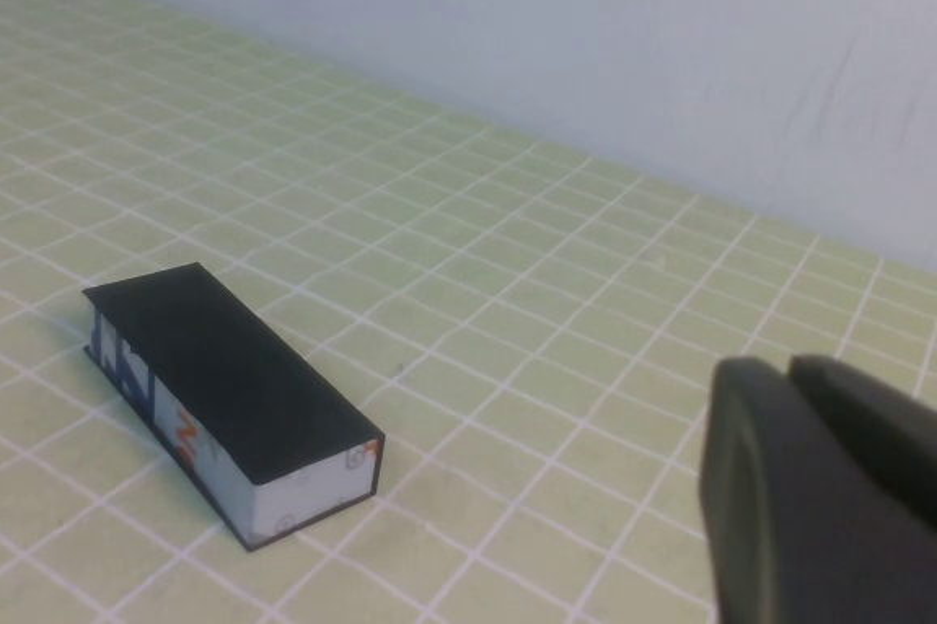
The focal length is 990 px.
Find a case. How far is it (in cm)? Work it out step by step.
Location: (228, 388)
Endpoints: (164, 445), (286, 345)
Apparent size = sqrt((286 - 164)^2 + (445 - 345)^2) = 158 px
Actual size ≈ 7.4 cm
Depth = focal length * actual size / apparent size = 990 * 7.4 / 158 = 46.4 cm
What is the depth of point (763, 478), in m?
0.092
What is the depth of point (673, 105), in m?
0.818
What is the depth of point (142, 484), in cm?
45.5
